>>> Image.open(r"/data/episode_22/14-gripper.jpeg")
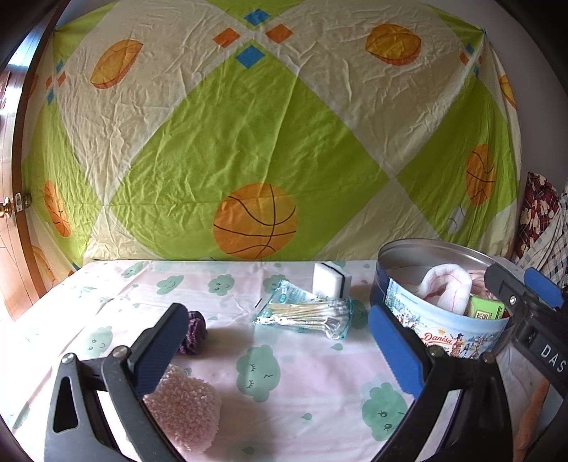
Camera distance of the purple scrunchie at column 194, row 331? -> 201 millimeters
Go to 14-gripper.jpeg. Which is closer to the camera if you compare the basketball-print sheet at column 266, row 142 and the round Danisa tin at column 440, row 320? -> the round Danisa tin
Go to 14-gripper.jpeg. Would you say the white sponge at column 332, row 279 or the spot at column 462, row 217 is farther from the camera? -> the spot at column 462, row 217
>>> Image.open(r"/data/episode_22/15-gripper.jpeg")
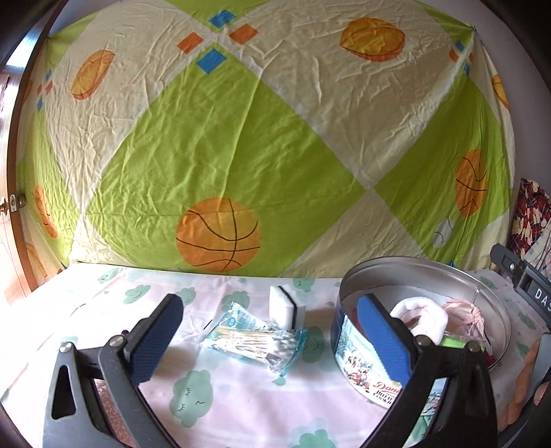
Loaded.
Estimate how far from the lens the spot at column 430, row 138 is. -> 275 millimeters
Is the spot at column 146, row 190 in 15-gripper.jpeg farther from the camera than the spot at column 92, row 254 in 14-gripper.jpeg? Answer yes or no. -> no
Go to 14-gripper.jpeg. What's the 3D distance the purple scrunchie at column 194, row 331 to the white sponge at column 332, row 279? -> 177 millimeters
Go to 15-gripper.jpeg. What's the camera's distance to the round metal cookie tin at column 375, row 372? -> 140 millimeters
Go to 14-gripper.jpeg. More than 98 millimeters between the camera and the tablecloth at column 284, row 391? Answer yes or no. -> yes
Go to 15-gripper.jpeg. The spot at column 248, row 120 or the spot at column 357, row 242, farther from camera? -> the spot at column 357, row 242
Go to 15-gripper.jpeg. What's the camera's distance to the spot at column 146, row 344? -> 66 millimeters
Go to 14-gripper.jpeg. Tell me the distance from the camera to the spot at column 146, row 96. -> 269 millimeters
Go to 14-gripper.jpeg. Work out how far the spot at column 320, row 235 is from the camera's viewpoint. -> 401 millimeters
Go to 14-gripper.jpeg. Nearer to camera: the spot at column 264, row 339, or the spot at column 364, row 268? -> the spot at column 264, row 339
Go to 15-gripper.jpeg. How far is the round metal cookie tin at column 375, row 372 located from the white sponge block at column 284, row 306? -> 126 millimeters
